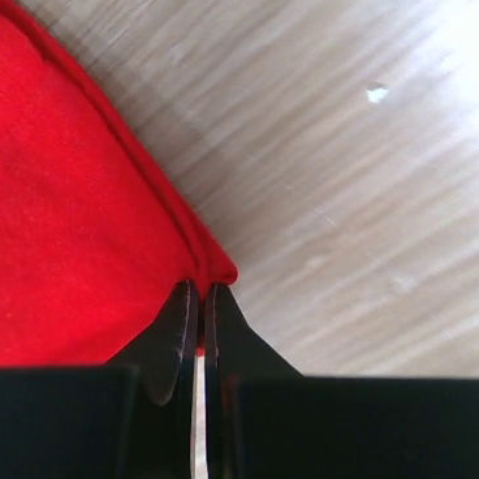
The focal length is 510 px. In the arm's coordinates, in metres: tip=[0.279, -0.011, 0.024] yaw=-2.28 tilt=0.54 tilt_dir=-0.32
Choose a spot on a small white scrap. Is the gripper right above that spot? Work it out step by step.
Small white scrap: at (376, 91)
Going straight down, the gripper lands at: (211, 280)
Gap right in the picture ~ 0.043 m
Gap up in the picture ~ 0.058 m
Picture right, in the arm's axes = (cos(yaw), sin(yaw)) = (cos(-2.28), sin(-2.28)) = (-0.651, -0.759)
Picture up, in the arm's axes = (-sin(yaw), cos(yaw)) = (0.759, -0.651)
Move = gap right * picture right + gap up * picture up = 0.043 * (-0.651, -0.759) + 0.058 * (0.759, -0.651) = (0.016, -0.070) m
Goal = tip + move = (0.279, -0.011) + (0.016, -0.070) = (0.295, -0.081) m
Distance to move = sqrt(0.016**2 + (-0.070)**2) = 0.072 m
Lined up (within 0.02 m)? 0.072 >= 0.02, so no
